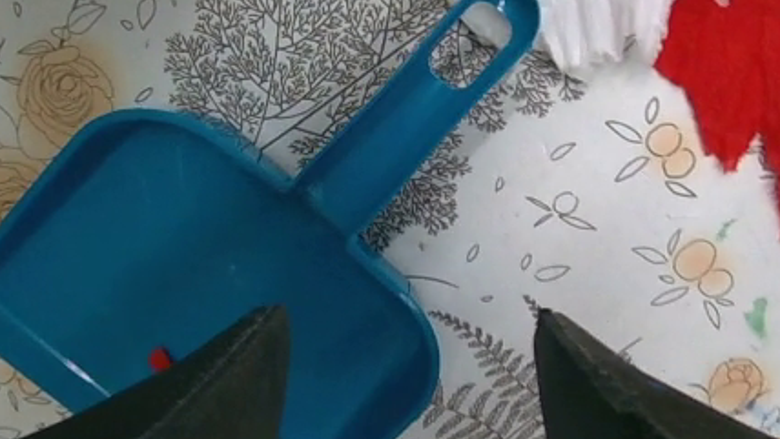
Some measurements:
### Tracing a straight line with your finger from the red scrap at (742, 59) toward the blue dustpan at (153, 232), do you move left or right?
left

### Someone sees this photo directly on a screen. Which half, right or left, should they look at to find the red scrap at (742, 59)?
right

### If the gripper shifted slightly left, as seen from its camera, would its distance to the blue dustpan at (153, 232) become larger or smaller?
smaller

